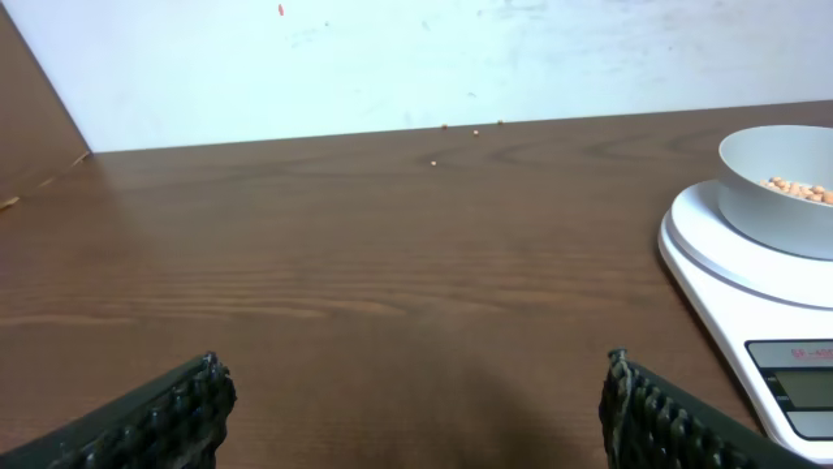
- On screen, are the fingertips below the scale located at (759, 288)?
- yes
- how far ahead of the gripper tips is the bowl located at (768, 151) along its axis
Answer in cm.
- 24.9 centimetres
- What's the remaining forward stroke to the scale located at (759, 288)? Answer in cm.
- 15.1 centimetres
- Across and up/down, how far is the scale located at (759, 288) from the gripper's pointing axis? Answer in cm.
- 21.3 centimetres right and 7.3 centimetres down
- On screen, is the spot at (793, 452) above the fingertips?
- no
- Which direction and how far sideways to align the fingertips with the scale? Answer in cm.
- 21.3 centimetres right
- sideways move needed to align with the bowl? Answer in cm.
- 27.0 centimetres right
